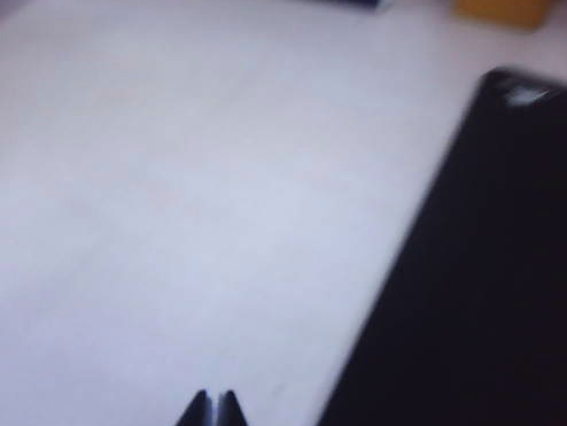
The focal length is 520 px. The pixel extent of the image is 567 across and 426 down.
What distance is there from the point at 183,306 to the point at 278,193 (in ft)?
0.23

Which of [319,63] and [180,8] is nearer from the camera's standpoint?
[319,63]

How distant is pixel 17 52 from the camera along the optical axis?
311 millimetres

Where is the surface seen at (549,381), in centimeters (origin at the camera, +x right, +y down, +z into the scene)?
(9.1, 5.8, 18.6)

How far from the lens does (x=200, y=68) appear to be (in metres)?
0.31

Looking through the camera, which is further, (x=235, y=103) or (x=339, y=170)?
(x=235, y=103)

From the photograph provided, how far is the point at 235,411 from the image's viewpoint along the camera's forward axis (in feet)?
0.29

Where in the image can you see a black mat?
[498, 303]

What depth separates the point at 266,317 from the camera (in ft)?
0.66

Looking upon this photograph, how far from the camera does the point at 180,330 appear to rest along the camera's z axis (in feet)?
0.65

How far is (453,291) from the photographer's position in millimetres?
209

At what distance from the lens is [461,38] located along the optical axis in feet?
1.10

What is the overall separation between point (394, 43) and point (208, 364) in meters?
0.24

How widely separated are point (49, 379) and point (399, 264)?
13.9 cm

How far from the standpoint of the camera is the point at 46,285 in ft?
0.68

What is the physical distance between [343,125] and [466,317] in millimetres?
120

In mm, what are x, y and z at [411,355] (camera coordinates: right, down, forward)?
(46, 51, 191)

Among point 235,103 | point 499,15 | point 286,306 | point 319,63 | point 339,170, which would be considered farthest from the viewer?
point 499,15
